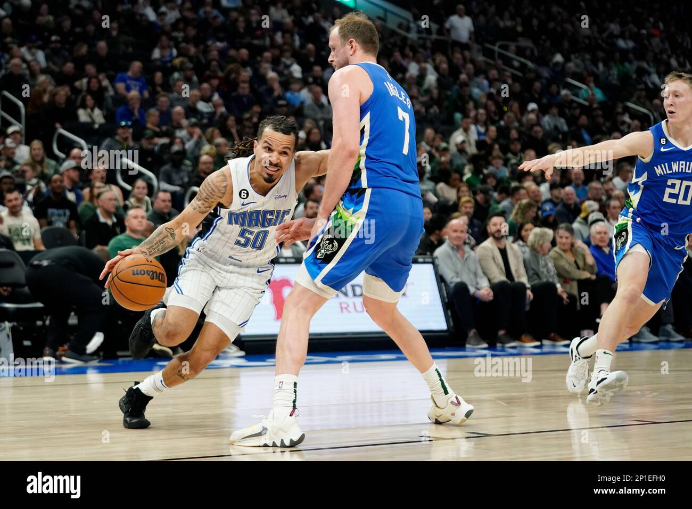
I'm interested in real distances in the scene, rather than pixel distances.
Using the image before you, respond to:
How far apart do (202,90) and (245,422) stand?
989 cm

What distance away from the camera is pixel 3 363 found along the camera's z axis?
814 cm

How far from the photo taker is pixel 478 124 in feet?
53.5

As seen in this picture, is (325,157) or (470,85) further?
(470,85)

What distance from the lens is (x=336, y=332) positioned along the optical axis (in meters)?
9.92

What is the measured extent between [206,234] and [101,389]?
227 cm

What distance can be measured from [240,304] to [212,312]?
0.16 m

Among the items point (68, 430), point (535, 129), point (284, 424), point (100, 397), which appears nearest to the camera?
point (284, 424)

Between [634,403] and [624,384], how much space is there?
49cm

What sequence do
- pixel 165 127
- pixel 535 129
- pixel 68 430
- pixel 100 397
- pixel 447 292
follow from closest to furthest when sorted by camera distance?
pixel 68 430 → pixel 100 397 → pixel 447 292 → pixel 165 127 → pixel 535 129

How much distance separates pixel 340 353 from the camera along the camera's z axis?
9812 millimetres

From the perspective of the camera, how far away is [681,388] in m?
6.35

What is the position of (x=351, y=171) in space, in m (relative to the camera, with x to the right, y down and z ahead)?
(0.02, -0.40, 4.04)

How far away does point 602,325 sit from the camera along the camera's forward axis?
5.55m

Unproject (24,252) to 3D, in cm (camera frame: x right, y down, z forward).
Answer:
(-347, -2, 910)

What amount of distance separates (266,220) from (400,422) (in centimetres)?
139

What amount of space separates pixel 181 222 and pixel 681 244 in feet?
11.3

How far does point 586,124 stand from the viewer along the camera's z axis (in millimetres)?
18062

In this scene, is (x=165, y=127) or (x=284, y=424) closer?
(x=284, y=424)

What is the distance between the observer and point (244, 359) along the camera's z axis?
29.8 feet

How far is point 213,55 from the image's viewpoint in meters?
14.9

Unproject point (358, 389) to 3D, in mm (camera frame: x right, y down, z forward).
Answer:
(97, 1044, 6535)

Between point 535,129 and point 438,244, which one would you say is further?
point 535,129
